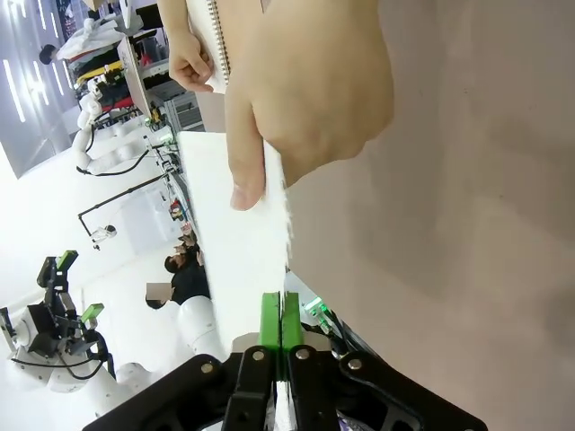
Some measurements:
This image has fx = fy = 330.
Point 35,110 is at a depth of 332 centimeters.
In camera coordinates, point 401,112 has a depth of 22 centimeters.
In camera coordinates, point 97,90 has a depth of 183 centimeters.
